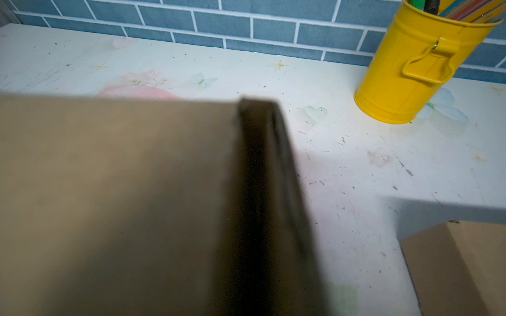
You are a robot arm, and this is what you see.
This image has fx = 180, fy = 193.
[request] How far does the camera sit from the cardboard box at (456, 255)?
[A] 17.5 cm
[B] 8.1 cm
[C] 11.9 cm
[D] 25.8 cm
[reply] [C]
[request] Tell me the gap between the fingertips and the yellow bucket at (427, 43).
[A] 56.5 cm
[B] 12.2 cm
[C] 26.2 cm
[reply] [C]
[request] Is the cardboard box at (456, 255) on the gripper's right or left side?
[A] left
[B] right
[reply] [B]
